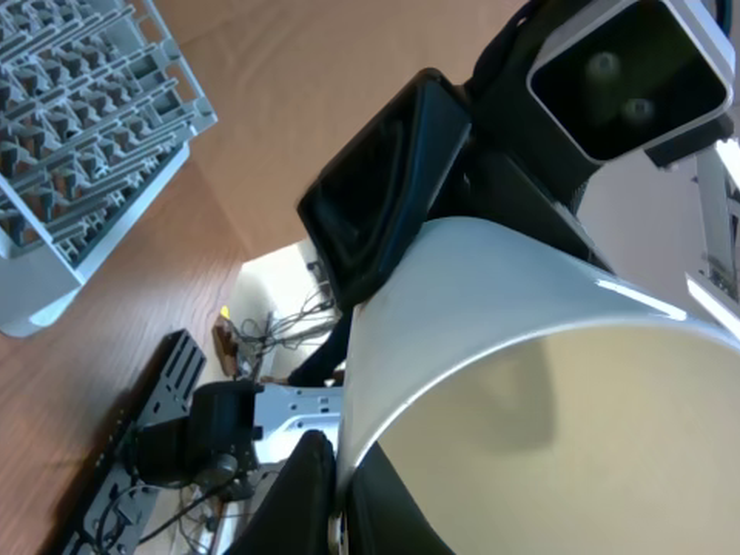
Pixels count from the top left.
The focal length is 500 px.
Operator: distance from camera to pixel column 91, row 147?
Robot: 22.9 inches
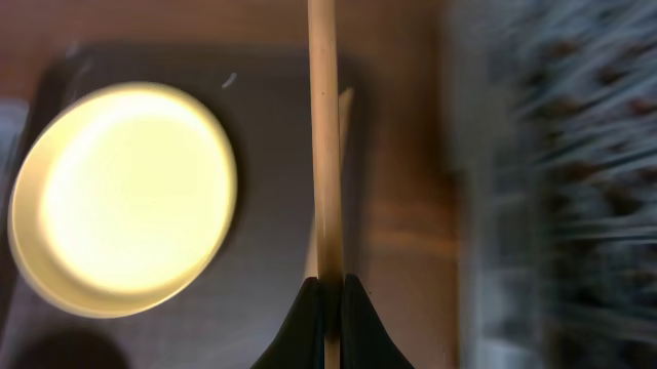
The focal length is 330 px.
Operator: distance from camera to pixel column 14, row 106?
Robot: 12.3 inches
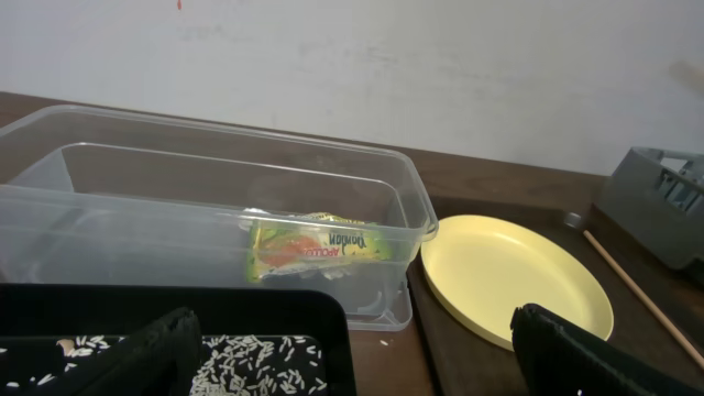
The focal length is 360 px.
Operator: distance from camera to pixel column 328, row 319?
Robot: 10.1 inches
